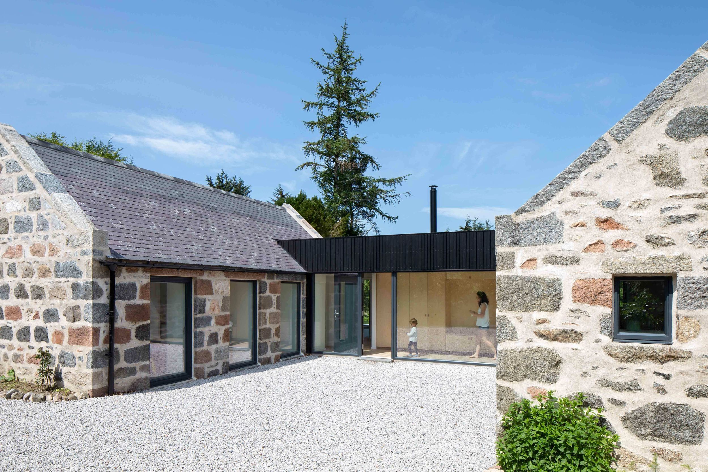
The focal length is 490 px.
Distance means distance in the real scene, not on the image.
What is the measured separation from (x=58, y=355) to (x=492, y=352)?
892 cm

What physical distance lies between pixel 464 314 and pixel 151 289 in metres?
7.12

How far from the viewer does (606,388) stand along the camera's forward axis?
14.0 feet

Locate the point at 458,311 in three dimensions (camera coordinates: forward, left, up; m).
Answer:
(11.88, -2.56, -1.84)

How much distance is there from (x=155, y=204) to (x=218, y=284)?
8.22 ft

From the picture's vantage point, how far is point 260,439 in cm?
592

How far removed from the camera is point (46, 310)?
8453 millimetres

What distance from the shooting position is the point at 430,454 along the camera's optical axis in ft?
17.7

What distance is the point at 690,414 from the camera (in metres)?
4.02

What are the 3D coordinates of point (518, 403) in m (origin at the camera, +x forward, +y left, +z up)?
(4.58, -1.55, -1.58)

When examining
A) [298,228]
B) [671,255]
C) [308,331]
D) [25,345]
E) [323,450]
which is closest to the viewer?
[671,255]

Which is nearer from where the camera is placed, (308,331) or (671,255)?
(671,255)

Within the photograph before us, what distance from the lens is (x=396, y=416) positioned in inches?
275

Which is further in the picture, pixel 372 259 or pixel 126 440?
pixel 372 259

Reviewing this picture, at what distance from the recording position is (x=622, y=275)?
4.30 metres

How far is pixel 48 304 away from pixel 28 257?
103cm

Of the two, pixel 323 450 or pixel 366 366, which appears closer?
pixel 323 450

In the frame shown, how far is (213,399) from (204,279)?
108 inches

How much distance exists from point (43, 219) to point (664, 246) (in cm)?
928

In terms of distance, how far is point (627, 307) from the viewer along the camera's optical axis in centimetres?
432

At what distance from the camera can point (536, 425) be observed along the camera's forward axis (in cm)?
421

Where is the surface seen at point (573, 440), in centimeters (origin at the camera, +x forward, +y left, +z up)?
(393, -178, -166)

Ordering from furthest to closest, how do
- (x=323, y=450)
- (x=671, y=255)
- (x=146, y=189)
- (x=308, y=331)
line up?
(x=308, y=331) → (x=146, y=189) → (x=323, y=450) → (x=671, y=255)
